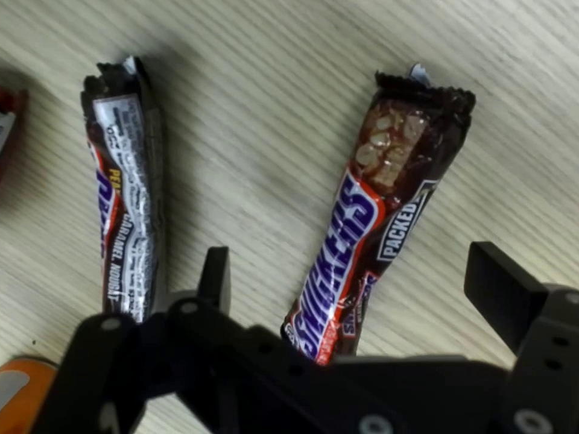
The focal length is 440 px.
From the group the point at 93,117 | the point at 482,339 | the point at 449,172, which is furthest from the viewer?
the point at 482,339

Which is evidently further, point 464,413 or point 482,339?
point 482,339

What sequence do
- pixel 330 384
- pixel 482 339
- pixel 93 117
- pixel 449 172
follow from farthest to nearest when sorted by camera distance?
1. pixel 482 339
2. pixel 449 172
3. pixel 93 117
4. pixel 330 384

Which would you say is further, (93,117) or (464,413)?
(93,117)

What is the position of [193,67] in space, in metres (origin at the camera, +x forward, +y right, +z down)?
(0.173, -0.038, -0.060)

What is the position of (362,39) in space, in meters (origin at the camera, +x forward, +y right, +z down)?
(0.162, 0.026, -0.065)

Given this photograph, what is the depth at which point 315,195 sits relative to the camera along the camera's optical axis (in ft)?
0.615

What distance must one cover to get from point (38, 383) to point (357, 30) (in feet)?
0.764

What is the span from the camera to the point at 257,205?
19.2 centimetres

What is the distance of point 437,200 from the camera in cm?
18.2

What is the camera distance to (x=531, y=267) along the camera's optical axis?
18.8cm

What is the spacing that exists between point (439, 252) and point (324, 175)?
0.059 metres

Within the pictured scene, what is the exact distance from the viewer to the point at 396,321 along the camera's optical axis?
0.206 metres

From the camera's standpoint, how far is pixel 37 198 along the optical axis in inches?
8.07

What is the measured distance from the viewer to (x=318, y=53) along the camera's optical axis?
166 millimetres

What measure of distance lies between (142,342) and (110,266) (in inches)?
3.47

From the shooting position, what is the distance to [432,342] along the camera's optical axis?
208mm

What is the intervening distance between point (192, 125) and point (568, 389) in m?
0.152

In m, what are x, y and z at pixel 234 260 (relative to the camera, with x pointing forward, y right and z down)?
(0.205, -0.026, 0.020)

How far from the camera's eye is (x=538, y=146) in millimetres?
169

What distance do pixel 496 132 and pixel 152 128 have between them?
5.09 inches

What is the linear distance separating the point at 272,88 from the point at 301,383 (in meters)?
0.123

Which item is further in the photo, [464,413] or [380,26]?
[380,26]
